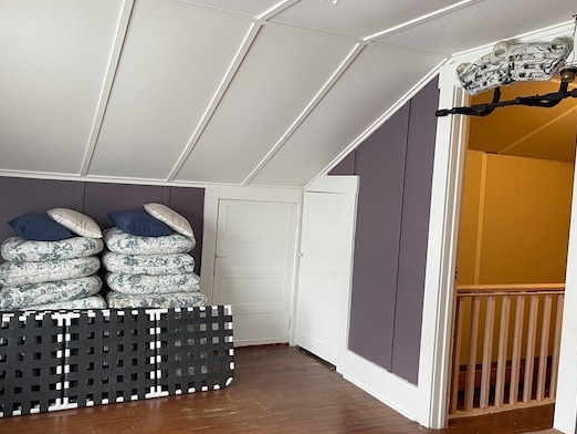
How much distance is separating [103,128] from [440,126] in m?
2.27

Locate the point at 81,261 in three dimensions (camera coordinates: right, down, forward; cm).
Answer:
(-148, 32, 384)

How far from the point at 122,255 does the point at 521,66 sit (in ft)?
9.52

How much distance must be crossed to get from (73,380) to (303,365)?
1.91 metres

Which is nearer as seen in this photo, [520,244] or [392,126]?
[392,126]

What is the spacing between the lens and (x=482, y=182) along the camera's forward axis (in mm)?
4707

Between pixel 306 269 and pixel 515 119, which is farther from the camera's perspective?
pixel 306 269

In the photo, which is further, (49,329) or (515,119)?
(515,119)

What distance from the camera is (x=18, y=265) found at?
3683 millimetres

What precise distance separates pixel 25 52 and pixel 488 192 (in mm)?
3700

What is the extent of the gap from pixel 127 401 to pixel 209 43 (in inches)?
93.4

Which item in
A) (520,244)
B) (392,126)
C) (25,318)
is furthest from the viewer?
(520,244)

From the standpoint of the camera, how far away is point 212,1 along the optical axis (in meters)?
2.70

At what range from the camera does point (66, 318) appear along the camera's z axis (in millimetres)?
3553

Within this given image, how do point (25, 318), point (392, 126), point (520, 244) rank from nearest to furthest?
point (25, 318), point (392, 126), point (520, 244)

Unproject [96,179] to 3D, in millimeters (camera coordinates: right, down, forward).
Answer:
(-1562, -302, 4364)

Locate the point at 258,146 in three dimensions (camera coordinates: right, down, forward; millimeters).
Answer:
(-242, -558, 4303)

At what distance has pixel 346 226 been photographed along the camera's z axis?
451 cm

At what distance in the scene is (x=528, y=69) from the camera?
9.18 ft

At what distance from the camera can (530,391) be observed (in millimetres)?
4110

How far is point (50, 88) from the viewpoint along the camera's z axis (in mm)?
3216

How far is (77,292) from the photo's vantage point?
379 cm

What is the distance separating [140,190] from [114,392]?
169 cm
